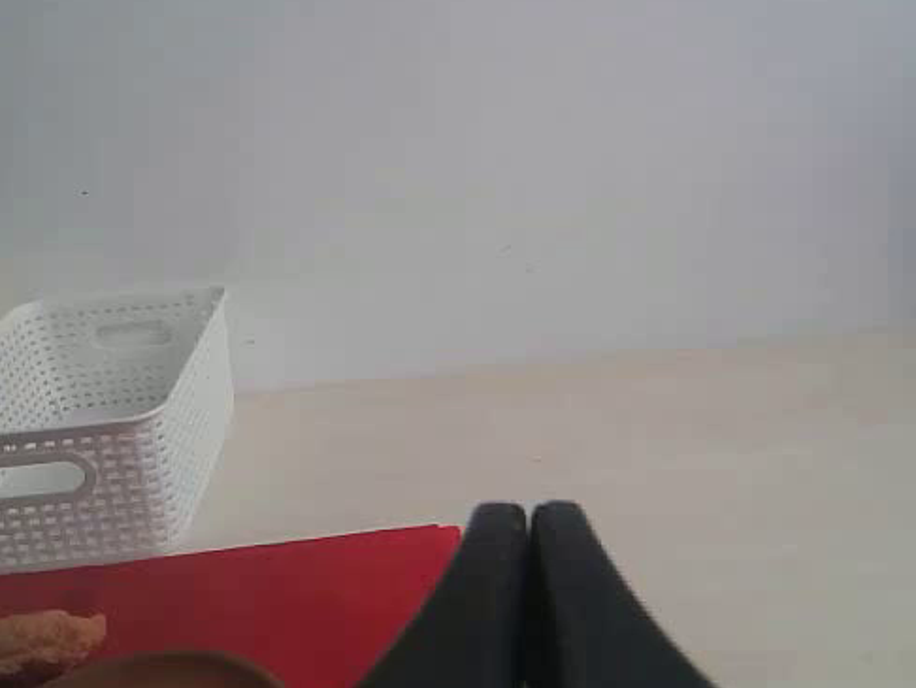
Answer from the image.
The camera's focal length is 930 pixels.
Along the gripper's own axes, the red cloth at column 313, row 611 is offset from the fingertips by 98 millimeters left, 216 millimeters down and 268 millimeters forward.
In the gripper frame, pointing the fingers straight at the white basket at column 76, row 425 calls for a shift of 223 millimeters left and 145 millimeters down.
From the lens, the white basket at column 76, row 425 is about 474 millimeters away.
